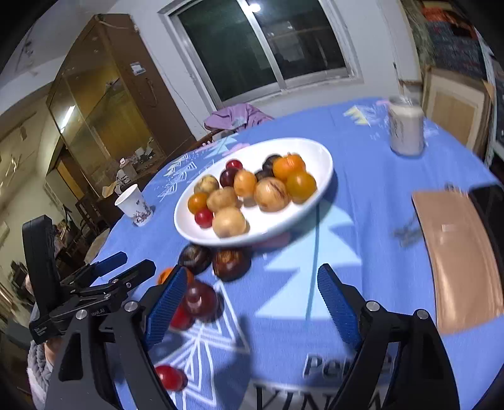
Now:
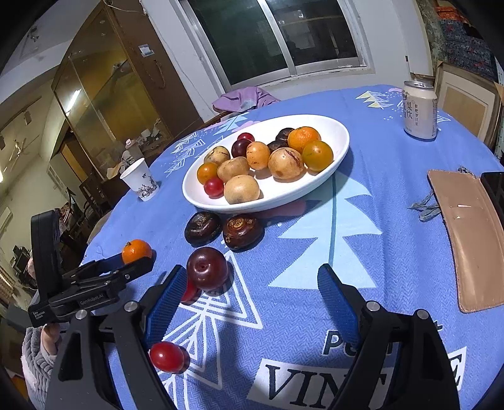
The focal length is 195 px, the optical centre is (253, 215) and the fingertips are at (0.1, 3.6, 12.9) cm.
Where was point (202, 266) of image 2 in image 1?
[194, 299]
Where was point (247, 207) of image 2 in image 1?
[233, 241]
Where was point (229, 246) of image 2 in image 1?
[218, 277]
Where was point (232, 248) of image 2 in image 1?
[221, 278]
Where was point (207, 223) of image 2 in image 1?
[197, 255]
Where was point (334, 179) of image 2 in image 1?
[317, 207]
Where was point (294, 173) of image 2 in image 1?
[278, 205]
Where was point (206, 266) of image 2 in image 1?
[197, 299]
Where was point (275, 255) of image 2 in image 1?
[261, 286]
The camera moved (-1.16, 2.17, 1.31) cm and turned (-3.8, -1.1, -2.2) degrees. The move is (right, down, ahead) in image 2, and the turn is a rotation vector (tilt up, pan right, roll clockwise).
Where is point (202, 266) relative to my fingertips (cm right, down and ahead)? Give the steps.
Same point in image 1: (194, 299)
Lens distortion: too large to triangulate
Depth ≈ 16.0 cm
Right of the camera ≈ -4.4 cm
Down from the camera ≈ 4.4 cm
Offset = (right, down, depth) - fingertips = (-4.4, 4.4, 16.0) - (0.1, 3.6, 12.9) = (-4.5, 0.8, 3.1) cm
Between the fingers? no
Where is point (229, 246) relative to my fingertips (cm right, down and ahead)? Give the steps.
Same point in image 1: (218, 277)
Lens distortion: too large to triangulate
Depth ≈ 19.5 cm
Right of the camera = (x - centre x) × depth / focal length = (229 - 253) × 19.5 / 195 = -2.4 cm
Down from the camera = (y - centre y) × depth / focal length = (246 - 215) × 19.5 / 195 = 3.1 cm
Offset = (right, down, depth) - fingertips = (-2.4, 3.1, 19.5) - (0.1, 3.6, 12.9) = (-2.5, -0.5, 6.6) cm
Between the fingers? no
